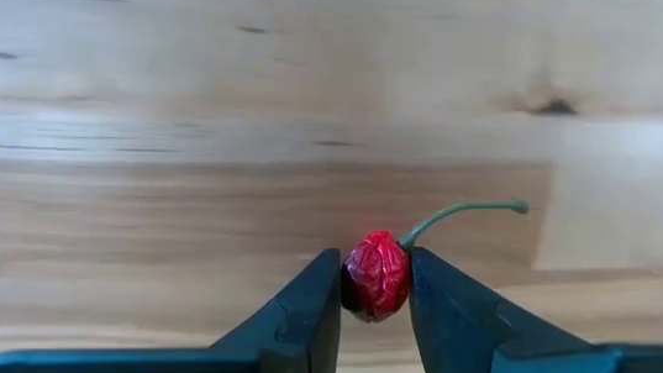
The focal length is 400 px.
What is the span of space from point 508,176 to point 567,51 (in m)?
0.035

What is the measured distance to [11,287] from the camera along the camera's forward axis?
11.4 centimetres

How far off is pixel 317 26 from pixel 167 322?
94mm

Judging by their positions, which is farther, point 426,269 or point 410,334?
point 410,334

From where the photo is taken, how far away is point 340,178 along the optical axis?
0.110 meters

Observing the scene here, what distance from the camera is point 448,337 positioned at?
0.073m

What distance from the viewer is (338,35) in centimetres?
10.0

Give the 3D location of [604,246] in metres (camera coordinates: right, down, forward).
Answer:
(0.084, 0.018, 0.119)

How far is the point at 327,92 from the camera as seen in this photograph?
4.07 inches

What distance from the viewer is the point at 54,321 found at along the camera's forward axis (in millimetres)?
118

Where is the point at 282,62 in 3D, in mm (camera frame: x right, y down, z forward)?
(-12, -31, 101)

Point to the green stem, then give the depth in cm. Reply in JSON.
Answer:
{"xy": [464, 206], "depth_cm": 11.4}

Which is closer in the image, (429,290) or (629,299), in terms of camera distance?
(429,290)

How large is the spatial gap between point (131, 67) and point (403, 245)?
0.278 ft

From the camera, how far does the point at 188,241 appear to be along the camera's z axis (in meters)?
0.113

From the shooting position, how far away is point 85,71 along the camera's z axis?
0.100 metres

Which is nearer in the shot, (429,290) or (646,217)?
(429,290)

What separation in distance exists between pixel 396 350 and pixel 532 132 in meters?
0.077
